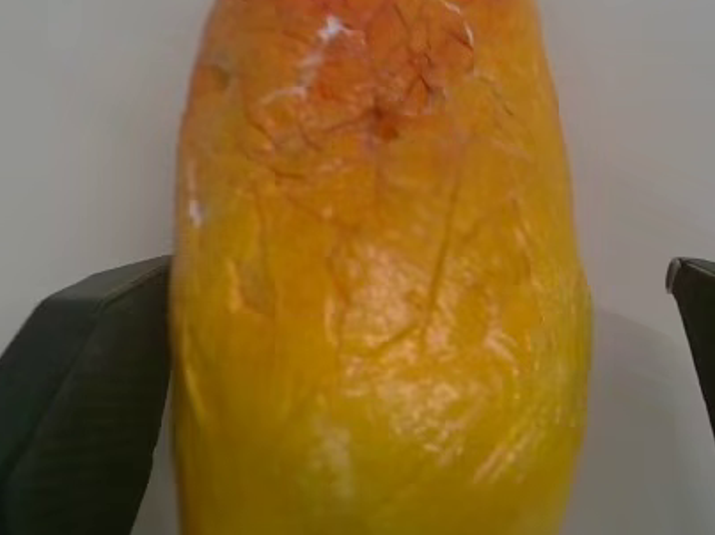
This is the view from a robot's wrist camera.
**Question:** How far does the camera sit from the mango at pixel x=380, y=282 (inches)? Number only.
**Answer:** 2.6

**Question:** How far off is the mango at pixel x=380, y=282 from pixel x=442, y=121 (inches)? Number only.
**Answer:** 0.7

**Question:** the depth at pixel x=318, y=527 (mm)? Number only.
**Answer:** 66

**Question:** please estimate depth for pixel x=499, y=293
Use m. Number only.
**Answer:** 0.069

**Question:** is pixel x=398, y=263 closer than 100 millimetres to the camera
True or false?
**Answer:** True

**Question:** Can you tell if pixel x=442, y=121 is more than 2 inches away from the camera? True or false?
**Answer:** True

